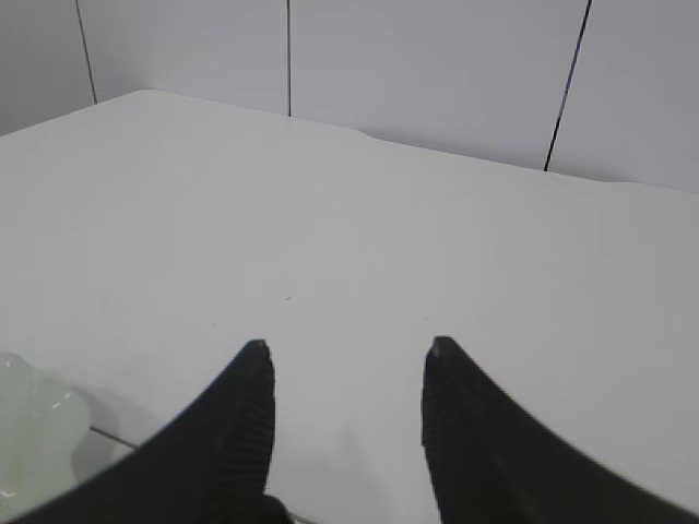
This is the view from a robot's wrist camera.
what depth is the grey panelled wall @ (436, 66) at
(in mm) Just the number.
746
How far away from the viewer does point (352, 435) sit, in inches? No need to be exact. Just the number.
14
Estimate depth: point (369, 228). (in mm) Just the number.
569
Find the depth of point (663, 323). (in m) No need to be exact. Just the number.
0.45
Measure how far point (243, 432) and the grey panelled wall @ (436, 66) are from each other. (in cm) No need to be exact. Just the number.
73
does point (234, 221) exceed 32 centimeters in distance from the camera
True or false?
True.
